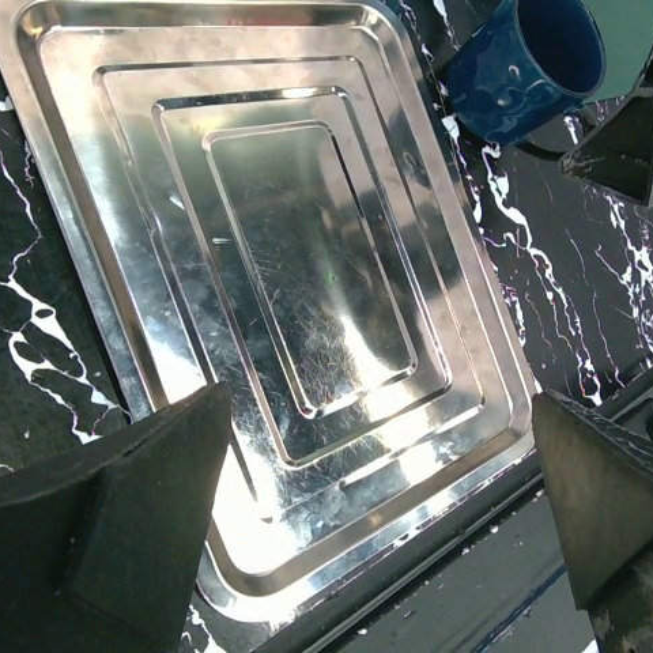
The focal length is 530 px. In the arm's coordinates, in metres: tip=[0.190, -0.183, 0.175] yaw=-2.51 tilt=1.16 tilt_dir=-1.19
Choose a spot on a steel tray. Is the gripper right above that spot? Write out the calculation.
Steel tray: at (263, 214)
Where the gripper would land: (231, 423)
Error right in the picture ~ 0.008 m
Error up in the picture ~ 0.123 m
Picture right, in the arm's axes = (cos(yaw), sin(yaw)) = (cos(-2.51), sin(-2.51)) = (-0.807, -0.590)
Picture up, in the arm's axes = (-sin(yaw), cos(yaw)) = (0.590, -0.807)
Move = error right * picture right + error up * picture up = 0.008 * (-0.807, -0.590) + 0.123 * (0.590, -0.807) = (0.066, -0.104) m
Target = tip + move = (0.190, -0.183) + (0.066, -0.104) = (0.256, -0.287) m
Length of the move = sqrt(0.066**2 + (-0.104)**2) = 0.123 m
Lined up (within 0.02 m)? 0.123 >= 0.02, so no
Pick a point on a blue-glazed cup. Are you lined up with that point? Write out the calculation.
Blue-glazed cup: at (532, 64)
Where the gripper would land: (231, 423)
Error right in the picture ~ 0.150 m
Error up in the picture ~ 0.231 m
Picture right, in the arm's axes = (cos(yaw), sin(yaw)) = (cos(-2.51), sin(-2.51)) = (-0.807, -0.590)
Picture up, in the arm's axes = (-sin(yaw), cos(yaw)) = (0.590, -0.807)
Move = error right * picture right + error up * picture up = 0.150 * (-0.807, -0.590) + 0.231 * (0.590, -0.807) = (0.015, -0.275) m
Target = tip + move = (0.190, -0.183) + (0.015, -0.275) = (0.205, -0.458) m
Length of the move = sqrt(0.015**2 + (-0.275)**2) = 0.275 m
Lined up (within 0.02 m)? 0.275 >= 0.02, so no
